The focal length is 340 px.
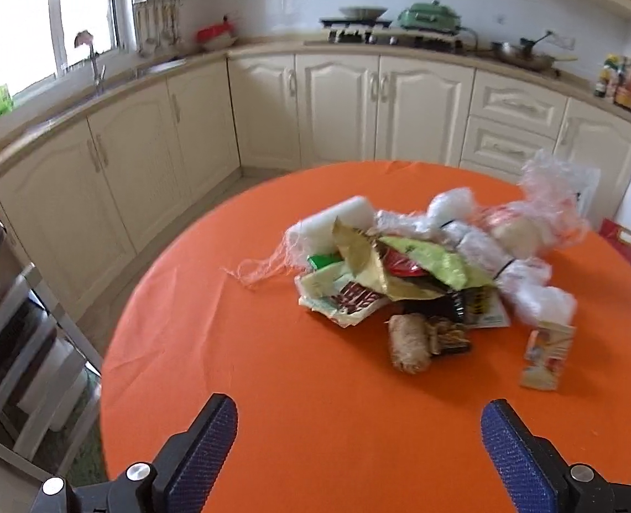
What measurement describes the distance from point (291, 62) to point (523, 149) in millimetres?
1116

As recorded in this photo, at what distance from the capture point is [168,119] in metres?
1.343

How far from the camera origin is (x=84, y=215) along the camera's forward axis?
107.3 centimetres

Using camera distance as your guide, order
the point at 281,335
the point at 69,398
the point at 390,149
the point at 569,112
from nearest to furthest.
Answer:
the point at 281,335 → the point at 69,398 → the point at 569,112 → the point at 390,149

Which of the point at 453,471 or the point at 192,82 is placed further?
the point at 192,82

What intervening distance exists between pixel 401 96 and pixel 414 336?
138.5 cm

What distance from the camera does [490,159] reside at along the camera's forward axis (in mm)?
1330

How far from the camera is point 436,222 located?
12.35 inches

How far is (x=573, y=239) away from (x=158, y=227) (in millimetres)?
1562

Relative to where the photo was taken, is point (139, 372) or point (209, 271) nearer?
point (139, 372)

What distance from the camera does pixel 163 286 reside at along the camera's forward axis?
308 millimetres

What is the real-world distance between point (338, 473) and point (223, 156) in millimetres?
1823

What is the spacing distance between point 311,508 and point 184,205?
1632 mm

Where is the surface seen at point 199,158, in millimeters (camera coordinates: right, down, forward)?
(-585, -503, 1614)

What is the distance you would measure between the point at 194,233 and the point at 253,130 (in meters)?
1.573

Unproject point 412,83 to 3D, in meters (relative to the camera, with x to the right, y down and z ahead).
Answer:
(0.386, -0.754, 1.295)

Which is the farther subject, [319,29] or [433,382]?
[319,29]

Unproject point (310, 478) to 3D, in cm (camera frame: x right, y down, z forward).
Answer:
(-0.6, 13.1, 17.4)

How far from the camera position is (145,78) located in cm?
114.7

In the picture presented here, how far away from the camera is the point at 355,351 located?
0.244 m

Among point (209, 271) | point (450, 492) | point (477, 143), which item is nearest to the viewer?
point (450, 492)

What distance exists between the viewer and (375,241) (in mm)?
269

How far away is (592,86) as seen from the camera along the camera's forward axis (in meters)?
1.171
